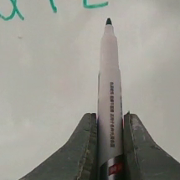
Of point <3, 35> and the marker near <106, 74>, the one in front from the camera's view is the marker near <106, 74>.
When point <123, 66> and point <121, 140> are compared by camera distance, the farther is point <123, 66>.
The camera sees point <45, 133> at a depth of 12.2 in.
The straight-line distance between point <47, 64> and the marker near <106, 74> is 4.2 in.
